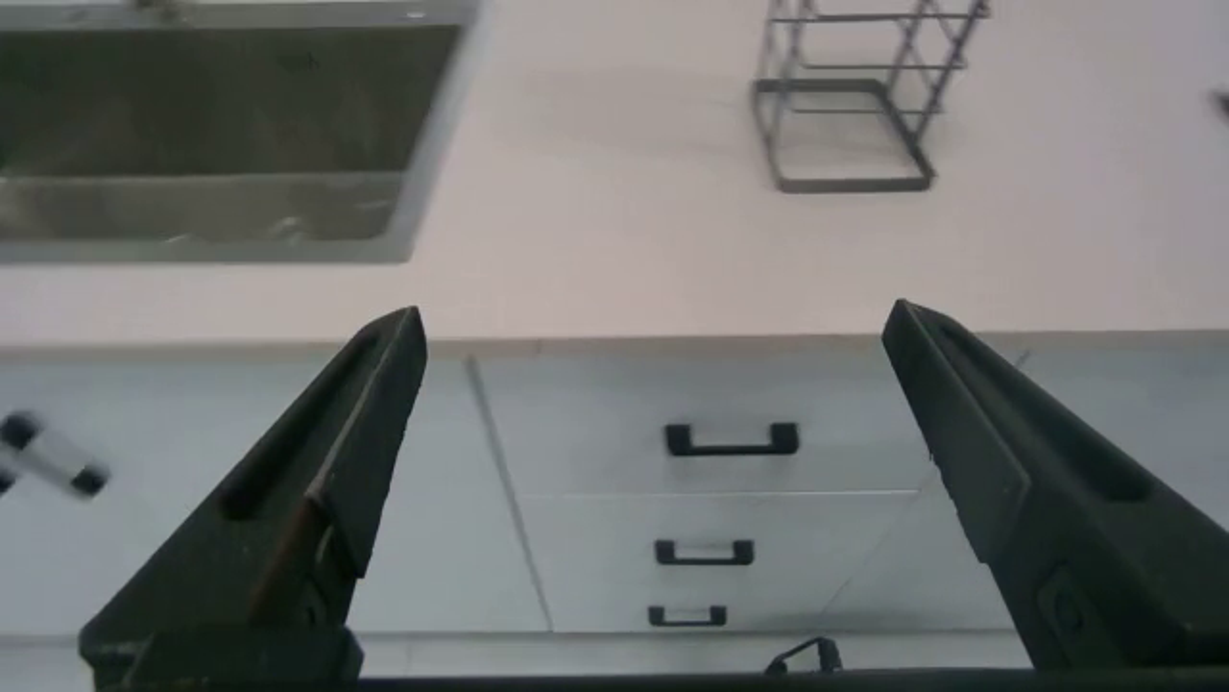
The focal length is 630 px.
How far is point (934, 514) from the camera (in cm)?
62.3
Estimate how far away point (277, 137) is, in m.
0.753
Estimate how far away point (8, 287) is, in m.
0.409
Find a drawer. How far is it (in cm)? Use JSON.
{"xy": [813, 535], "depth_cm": 66.1}
